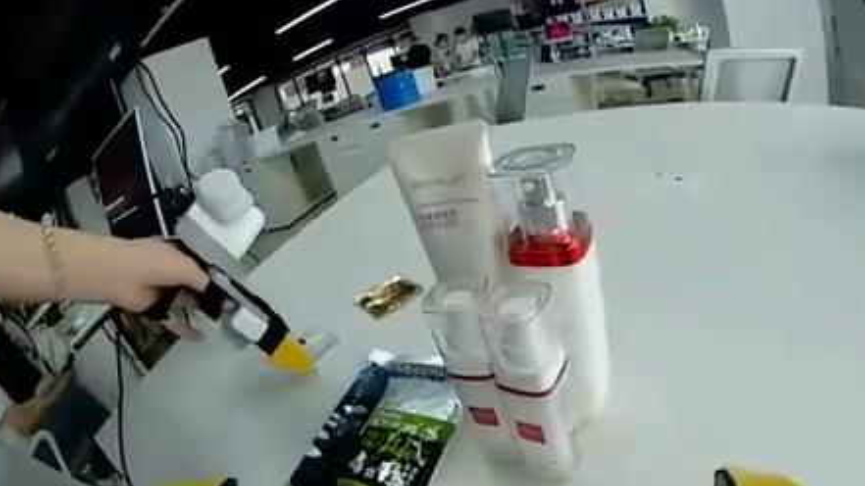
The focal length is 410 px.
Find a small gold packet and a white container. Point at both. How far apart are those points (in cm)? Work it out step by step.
Small gold packet: pixel (389, 296), depth: about 45.2 cm
White container: pixel (442, 165), depth: about 19.6 cm
Offset across the image: about 10.2 cm
Depth offset = 45.2 - 19.6 = 25.6 cm
Straight-line distance = sqrt(offset across the image^2 + depth offset^2) = sqrt(10.2^2 + 25.6^2) = 27.6 cm
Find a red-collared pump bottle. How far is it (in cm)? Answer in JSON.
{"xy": [550, 238], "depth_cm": 18.6}
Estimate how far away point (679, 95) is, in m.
3.133
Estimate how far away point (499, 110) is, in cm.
210.8
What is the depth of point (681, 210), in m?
0.432
